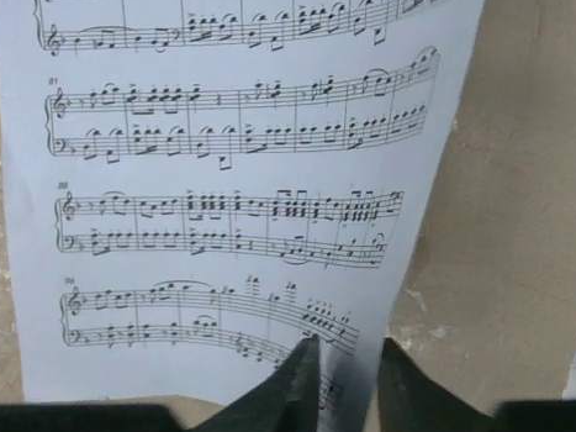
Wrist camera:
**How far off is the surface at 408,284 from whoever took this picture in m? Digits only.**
0.218

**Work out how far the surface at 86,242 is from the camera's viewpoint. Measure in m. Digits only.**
0.235

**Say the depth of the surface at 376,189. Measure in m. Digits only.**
0.199

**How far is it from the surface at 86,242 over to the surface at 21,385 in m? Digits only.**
0.080

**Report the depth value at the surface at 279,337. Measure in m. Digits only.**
0.223

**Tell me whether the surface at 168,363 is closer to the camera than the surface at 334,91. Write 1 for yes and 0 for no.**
0

